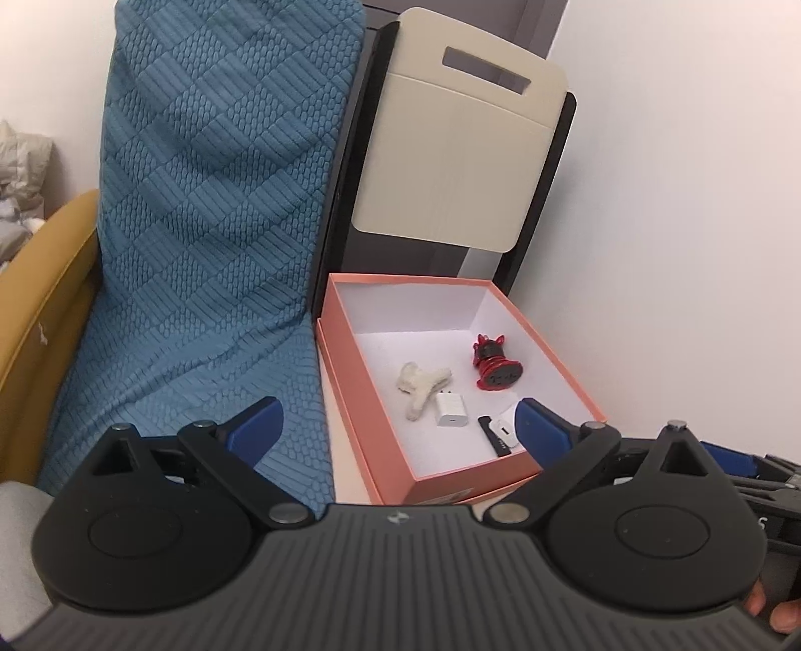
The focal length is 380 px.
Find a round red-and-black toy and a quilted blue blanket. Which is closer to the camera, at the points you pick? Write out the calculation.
Round red-and-black toy: at (499, 371), depth ≈ 58.5 cm
Quilted blue blanket: at (226, 98), depth ≈ 41.3 cm
Comparison: 41.3 < 58.5
Closer to the camera: quilted blue blanket
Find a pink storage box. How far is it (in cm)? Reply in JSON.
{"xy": [376, 324], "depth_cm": 66.3}
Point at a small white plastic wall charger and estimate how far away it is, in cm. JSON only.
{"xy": [451, 414], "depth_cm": 53.6}
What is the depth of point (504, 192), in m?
0.61
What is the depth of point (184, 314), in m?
0.55
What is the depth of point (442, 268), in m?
1.13
